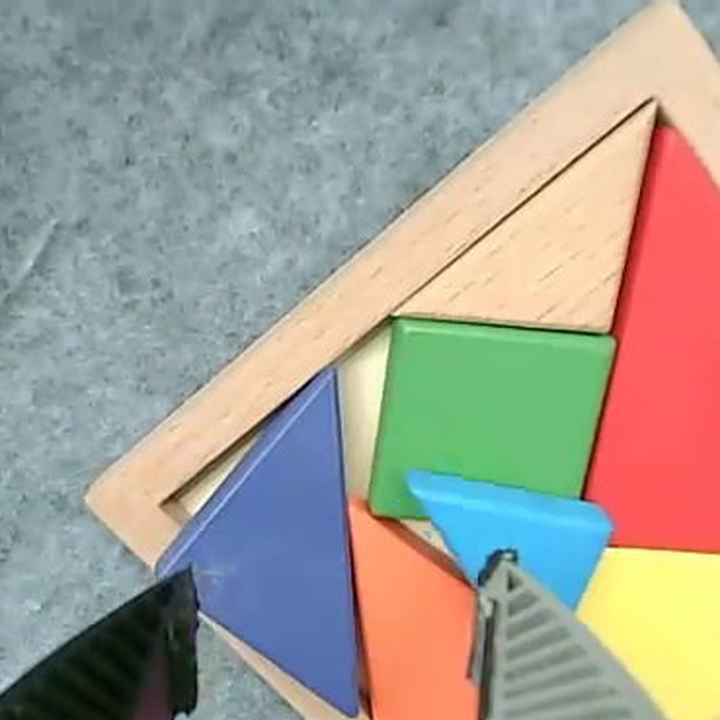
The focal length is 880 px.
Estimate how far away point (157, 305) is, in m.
0.154
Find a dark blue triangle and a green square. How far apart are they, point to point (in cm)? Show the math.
Dark blue triangle: at (283, 537), depth ≈ 15.1 cm
Green square: at (496, 408), depth ≈ 14.6 cm
Gap in the image plane ≈ 4.1 cm
Depth gap = 15.1 − 14.6 = 0.5 cm
Total distance = √(gap in the image plane² + depth gap²) = √(4.1² + 0.5²) = 4.1 cm
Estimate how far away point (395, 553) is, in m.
0.158
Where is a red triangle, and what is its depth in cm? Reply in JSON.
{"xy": [713, 381], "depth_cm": 14.3}
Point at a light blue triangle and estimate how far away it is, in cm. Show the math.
Location: (516, 523)
Edge pixels: (432, 521), (600, 559)
Apparent size = √((600 − 432)² + (559 − 521)²) = 172 px
Real size ≈ 2.8 cm
Distance = focal length × real size / apparent size = 880 × 2.8 / 172 = 14.3 cm
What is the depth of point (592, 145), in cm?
13.2
